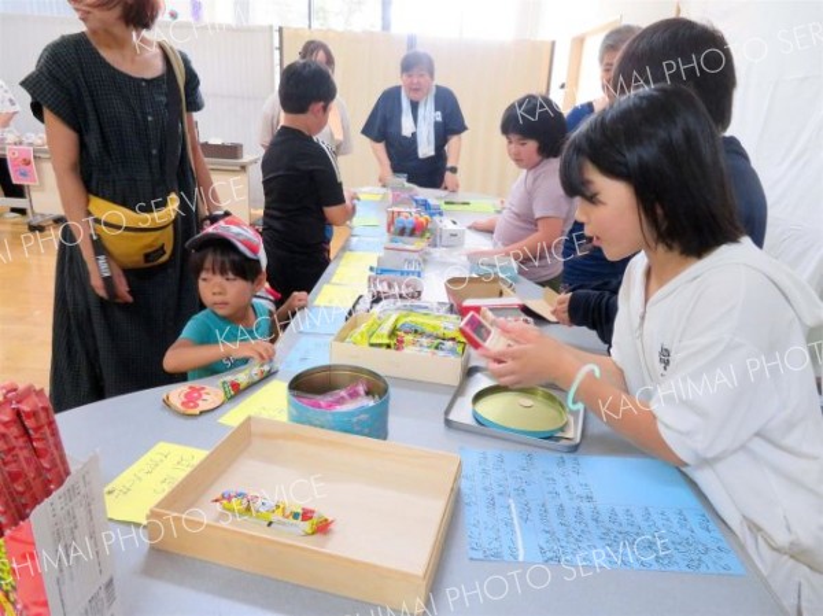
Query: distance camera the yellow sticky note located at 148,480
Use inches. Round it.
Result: 33 inches
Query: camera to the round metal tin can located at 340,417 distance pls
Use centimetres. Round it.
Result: 89 centimetres
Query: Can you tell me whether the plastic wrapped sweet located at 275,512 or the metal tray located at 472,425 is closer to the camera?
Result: the plastic wrapped sweet
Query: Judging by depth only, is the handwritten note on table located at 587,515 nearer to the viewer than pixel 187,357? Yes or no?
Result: yes
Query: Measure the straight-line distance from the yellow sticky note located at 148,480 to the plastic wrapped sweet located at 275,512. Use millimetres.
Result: 163 millimetres
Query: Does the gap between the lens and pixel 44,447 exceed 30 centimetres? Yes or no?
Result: yes
